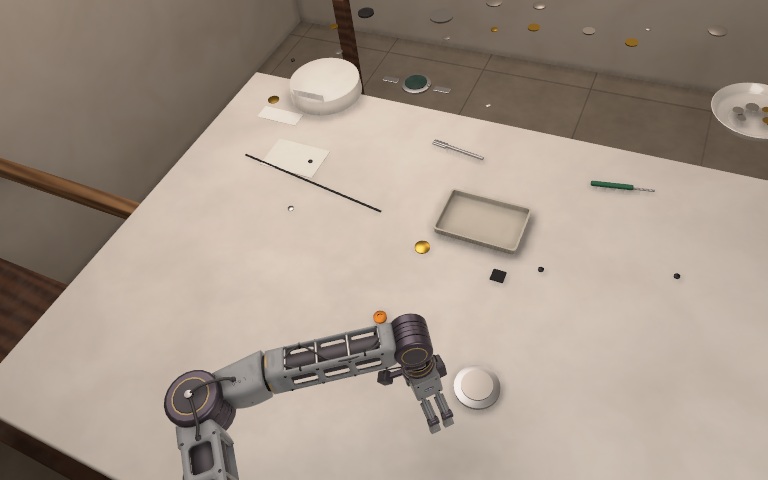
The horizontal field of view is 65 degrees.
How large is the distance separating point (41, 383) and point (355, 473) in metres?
0.88

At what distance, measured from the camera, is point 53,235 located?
2.62 metres

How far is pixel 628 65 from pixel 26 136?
9.449 feet

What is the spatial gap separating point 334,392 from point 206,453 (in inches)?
19.30

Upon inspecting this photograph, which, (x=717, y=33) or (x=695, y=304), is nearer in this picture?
(x=695, y=304)

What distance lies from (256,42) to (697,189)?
8.780 feet

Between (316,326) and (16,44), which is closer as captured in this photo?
(316,326)

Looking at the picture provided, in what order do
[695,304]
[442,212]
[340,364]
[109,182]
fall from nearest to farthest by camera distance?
[340,364]
[695,304]
[442,212]
[109,182]

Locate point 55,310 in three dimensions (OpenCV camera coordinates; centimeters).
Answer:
(-93.9, 20.1, 171.4)

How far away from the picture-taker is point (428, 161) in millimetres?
1920

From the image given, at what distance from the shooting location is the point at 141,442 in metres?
1.44

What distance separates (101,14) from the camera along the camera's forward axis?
2.54 metres

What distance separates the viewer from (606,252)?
1.64 metres

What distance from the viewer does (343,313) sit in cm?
160.6

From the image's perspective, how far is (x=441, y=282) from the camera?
1633 millimetres

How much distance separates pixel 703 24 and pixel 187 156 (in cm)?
245.5

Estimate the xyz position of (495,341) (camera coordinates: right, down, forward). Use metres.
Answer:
(0.280, 0.255, 1.508)

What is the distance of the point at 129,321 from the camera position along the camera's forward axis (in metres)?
1.66

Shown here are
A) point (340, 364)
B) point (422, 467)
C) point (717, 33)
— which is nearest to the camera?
point (340, 364)

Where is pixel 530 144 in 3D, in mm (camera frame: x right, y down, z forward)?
(468, -305, 1918)

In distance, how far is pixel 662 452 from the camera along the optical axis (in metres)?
1.30

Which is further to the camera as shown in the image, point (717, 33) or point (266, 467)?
point (717, 33)

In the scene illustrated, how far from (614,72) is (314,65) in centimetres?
185.4
